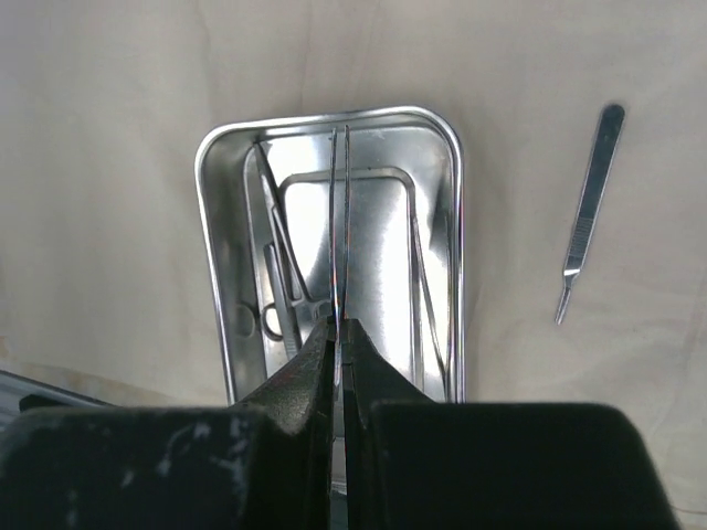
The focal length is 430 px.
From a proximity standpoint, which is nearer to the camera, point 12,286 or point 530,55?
point 530,55

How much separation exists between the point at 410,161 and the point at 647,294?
0.513 feet

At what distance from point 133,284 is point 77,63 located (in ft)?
0.564

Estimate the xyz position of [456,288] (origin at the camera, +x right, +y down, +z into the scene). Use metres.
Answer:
(0.058, 0.011, 0.245)

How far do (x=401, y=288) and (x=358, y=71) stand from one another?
138 mm

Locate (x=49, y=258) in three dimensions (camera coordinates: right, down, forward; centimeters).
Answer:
(-26.9, -0.9, 37.9)

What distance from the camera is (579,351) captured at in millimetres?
262

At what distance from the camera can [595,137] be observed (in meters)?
0.233

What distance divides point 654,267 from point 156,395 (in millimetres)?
385

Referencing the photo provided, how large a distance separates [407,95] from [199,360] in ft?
0.843

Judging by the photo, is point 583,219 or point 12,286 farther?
point 12,286

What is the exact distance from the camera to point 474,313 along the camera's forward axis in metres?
0.276

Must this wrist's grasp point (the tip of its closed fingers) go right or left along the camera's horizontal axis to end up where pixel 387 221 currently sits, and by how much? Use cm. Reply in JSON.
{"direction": "right", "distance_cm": 2.5}

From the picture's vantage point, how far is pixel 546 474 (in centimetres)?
3.1

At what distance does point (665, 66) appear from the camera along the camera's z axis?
0.709ft

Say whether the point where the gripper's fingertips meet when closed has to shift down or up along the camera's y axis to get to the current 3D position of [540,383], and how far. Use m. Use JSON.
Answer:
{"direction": "down", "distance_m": 0.053}

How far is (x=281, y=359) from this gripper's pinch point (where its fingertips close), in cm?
19.3

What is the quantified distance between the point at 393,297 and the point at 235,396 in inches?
5.07

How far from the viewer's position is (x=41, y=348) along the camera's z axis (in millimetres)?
411

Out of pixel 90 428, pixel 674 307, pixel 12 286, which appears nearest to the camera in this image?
pixel 90 428

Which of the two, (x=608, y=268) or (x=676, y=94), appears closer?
(x=676, y=94)

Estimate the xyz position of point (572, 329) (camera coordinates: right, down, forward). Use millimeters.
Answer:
(133, 37, 260)

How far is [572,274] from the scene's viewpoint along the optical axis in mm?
253

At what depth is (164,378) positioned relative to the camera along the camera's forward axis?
1.213 ft

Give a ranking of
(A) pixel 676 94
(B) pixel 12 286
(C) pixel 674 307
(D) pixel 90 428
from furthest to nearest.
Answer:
1. (B) pixel 12 286
2. (C) pixel 674 307
3. (A) pixel 676 94
4. (D) pixel 90 428

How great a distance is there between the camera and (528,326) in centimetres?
26.8

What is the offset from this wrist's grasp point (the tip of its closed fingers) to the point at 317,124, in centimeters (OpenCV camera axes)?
(-1.8, -10.6, 10.8)
